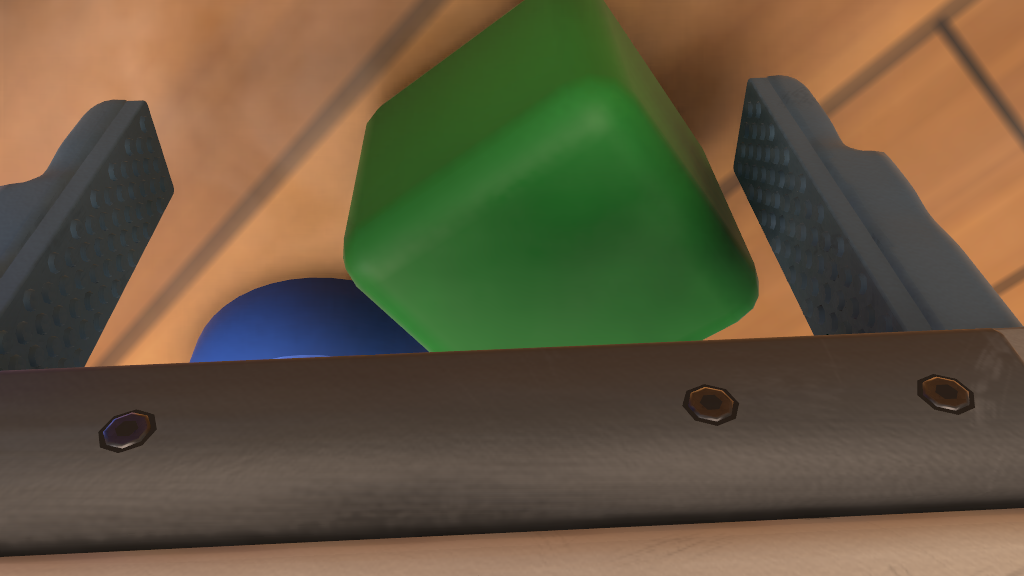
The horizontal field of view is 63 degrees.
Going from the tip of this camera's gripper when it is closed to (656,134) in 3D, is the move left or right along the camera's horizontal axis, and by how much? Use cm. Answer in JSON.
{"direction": "right", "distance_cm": 3.4}

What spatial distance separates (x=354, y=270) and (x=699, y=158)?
0.071 meters

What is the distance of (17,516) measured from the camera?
6.5 cm

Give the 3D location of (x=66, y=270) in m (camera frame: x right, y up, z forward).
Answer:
(-0.065, 0.003, 0.122)

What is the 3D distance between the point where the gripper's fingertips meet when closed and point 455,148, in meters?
0.026

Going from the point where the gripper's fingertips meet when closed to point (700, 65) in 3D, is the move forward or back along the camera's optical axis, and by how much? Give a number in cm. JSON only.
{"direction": "forward", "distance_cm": 1.9}

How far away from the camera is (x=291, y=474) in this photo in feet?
0.223

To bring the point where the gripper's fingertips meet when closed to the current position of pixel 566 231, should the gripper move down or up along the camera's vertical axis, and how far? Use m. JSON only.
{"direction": "down", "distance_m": 0.020}

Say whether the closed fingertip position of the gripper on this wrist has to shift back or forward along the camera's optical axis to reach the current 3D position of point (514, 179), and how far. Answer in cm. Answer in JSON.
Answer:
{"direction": "back", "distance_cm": 3.2}

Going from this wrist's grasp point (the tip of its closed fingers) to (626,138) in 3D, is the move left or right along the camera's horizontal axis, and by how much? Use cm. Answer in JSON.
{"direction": "right", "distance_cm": 2.9}

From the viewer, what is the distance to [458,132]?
5.49 inches

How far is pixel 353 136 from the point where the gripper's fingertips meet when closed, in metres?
0.036

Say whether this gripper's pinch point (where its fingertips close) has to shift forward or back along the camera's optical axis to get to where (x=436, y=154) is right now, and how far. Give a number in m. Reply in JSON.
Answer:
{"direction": "back", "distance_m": 0.022}

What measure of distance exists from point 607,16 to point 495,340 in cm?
6.2

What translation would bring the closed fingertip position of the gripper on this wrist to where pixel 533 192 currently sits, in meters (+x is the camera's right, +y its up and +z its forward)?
(0.015, -0.015, -0.031)

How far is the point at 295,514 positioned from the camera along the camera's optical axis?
0.065 meters

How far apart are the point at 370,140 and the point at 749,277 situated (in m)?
0.077

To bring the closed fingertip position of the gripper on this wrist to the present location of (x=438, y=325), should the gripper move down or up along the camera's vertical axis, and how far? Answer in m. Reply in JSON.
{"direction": "down", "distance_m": 0.036}

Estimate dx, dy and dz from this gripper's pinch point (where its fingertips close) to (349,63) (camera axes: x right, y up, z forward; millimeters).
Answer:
(-23, 18, 15)

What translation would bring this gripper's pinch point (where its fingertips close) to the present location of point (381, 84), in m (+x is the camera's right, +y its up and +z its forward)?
(-0.017, 0.014, 0.019)
